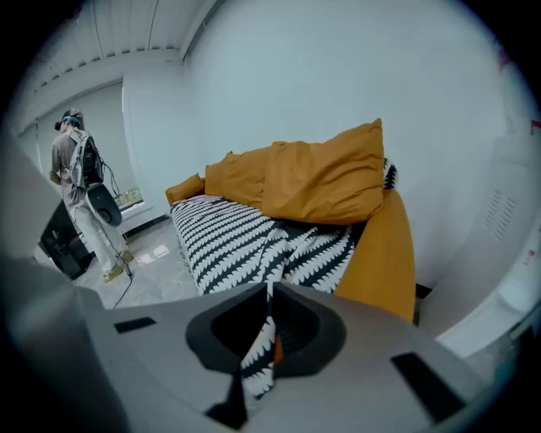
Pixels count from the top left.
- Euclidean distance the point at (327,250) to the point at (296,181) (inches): 10.2
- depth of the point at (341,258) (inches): 12.8
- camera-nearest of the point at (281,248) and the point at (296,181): point at (281,248)
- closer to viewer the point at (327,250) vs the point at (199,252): point at (327,250)
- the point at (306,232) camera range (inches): 17.8
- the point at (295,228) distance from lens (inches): 19.6
